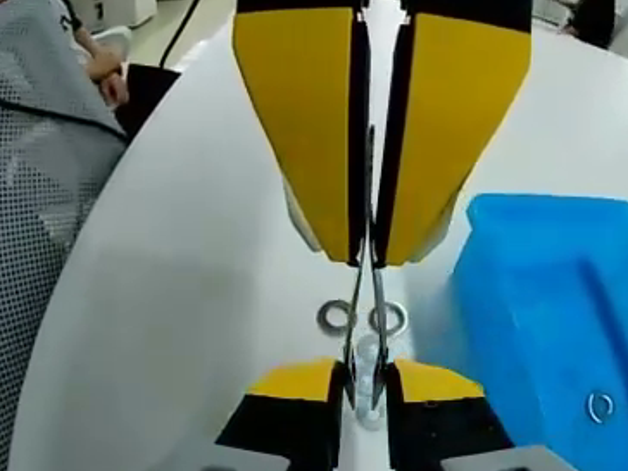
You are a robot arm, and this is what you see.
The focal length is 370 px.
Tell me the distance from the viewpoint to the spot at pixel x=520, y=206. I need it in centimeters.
15.8 cm
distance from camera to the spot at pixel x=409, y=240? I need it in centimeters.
6.6 cm
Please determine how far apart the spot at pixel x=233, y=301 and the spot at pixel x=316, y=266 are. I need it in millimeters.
48 mm
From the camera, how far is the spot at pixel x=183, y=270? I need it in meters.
0.193 m
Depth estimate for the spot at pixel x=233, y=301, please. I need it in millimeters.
182 mm
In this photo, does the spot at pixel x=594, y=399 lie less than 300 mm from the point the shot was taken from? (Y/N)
Y
